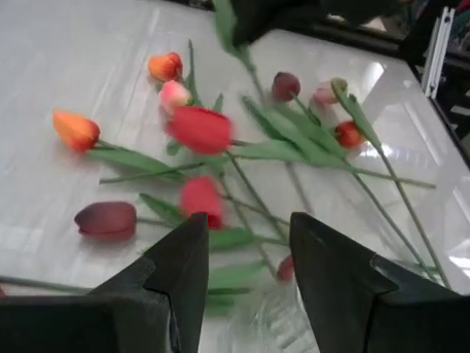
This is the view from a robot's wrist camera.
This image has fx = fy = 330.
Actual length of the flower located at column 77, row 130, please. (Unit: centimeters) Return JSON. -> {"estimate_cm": 4.4}
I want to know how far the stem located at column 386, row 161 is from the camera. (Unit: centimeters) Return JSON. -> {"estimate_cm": 41.7}
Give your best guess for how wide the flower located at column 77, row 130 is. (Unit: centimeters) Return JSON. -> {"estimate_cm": 2.8}
